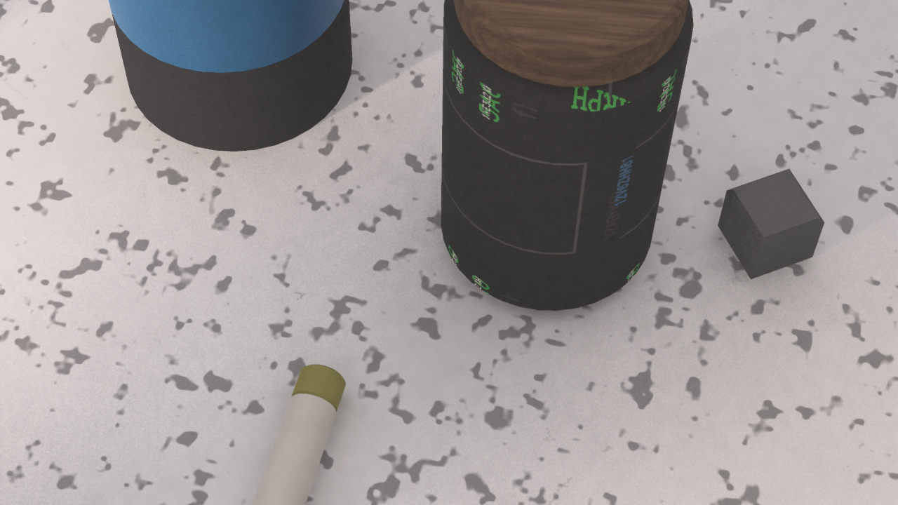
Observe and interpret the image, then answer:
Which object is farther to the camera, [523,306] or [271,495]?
[523,306]

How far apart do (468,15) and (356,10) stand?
6.40 inches

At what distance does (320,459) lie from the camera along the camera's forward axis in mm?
479

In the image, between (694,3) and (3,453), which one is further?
(694,3)

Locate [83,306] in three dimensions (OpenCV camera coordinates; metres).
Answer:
(-0.112, 0.016, 0.515)

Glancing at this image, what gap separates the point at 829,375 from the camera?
504 mm

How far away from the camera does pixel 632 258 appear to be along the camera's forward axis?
0.504 metres

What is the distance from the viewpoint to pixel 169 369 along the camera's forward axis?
1.649 feet

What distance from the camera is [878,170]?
0.547 metres

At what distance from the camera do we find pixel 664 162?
1.565 ft

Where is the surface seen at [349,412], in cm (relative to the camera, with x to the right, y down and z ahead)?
(-2.9, 4.7, 49.5)

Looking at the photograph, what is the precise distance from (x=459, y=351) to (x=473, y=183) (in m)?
0.060

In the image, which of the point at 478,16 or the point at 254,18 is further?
the point at 254,18

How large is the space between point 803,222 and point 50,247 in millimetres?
232

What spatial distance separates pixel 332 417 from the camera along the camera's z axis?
1.589 ft

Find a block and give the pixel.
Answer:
(770, 223)

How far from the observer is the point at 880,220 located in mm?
535

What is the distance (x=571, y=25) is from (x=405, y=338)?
130mm
